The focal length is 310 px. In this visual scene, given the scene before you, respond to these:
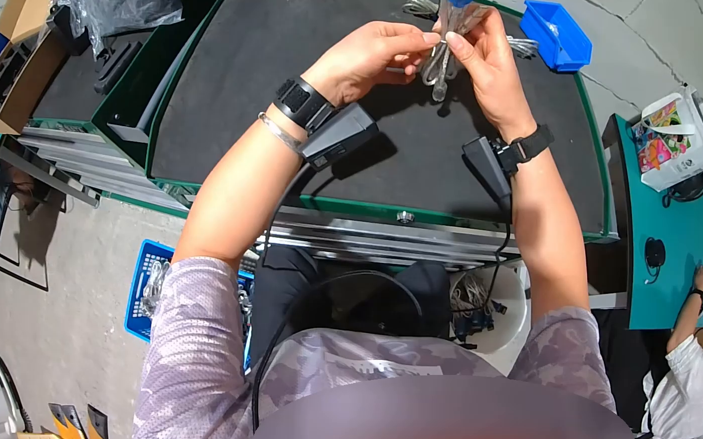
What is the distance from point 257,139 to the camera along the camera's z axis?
0.277 m

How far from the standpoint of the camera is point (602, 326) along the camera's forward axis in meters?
0.826

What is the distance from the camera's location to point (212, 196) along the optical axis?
0.910 ft

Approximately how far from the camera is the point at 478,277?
3.390ft

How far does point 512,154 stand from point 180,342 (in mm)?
359

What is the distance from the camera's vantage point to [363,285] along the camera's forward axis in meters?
1.057

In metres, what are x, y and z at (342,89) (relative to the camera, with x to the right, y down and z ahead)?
(-0.009, -0.123, 0.273)

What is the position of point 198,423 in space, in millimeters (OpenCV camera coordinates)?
(-104, 138, 156)

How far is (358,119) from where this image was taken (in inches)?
10.34

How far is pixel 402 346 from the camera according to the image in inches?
12.84

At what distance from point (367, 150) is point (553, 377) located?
1.057ft

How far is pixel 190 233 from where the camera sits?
0.912 ft

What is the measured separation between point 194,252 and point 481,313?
0.985 m

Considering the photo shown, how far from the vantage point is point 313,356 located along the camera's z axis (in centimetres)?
28.6

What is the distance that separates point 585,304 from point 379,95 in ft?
1.751

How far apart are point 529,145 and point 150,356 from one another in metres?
0.408

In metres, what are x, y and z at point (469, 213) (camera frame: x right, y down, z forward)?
(0.144, -0.007, 0.360)
